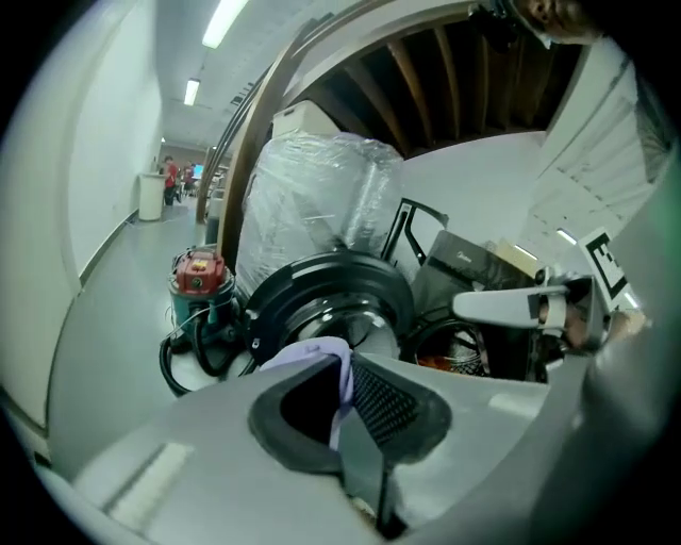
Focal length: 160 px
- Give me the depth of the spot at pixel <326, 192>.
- In camera coordinates, the spot at pixel <326, 192> has a depth of 501mm.
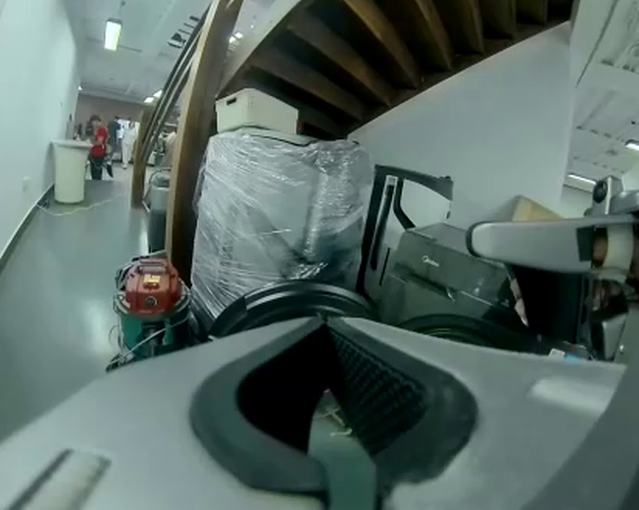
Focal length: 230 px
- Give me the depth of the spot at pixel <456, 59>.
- In camera coordinates, the spot at pixel <456, 59> has a depth of 1163mm.
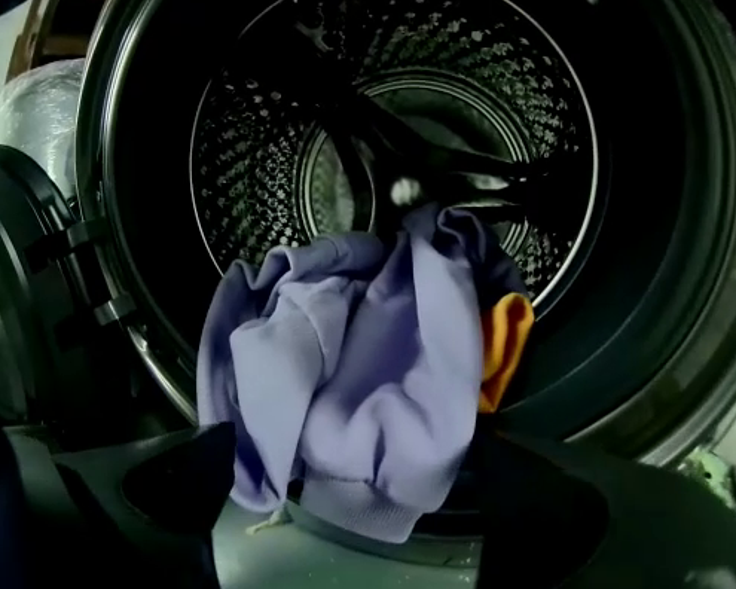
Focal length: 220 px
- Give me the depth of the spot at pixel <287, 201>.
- In camera coordinates, the spot at pixel <287, 201> has a depth of 484mm.
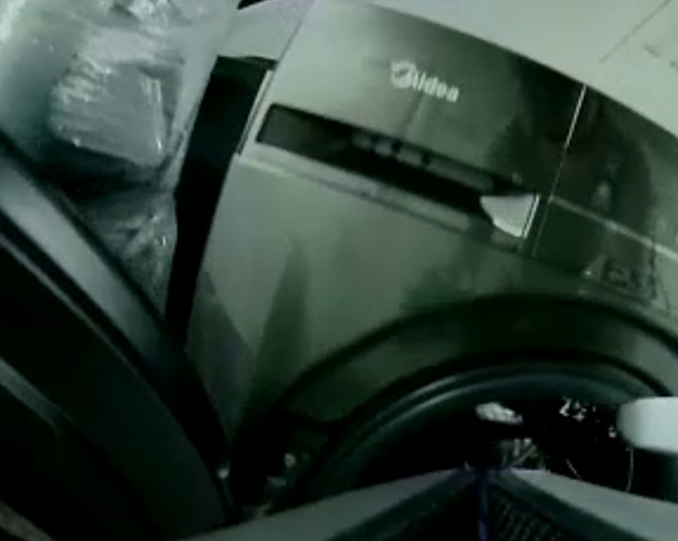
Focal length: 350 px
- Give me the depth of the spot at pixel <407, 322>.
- In camera coordinates, the spot at pixel <407, 322> has a depth of 217mm.
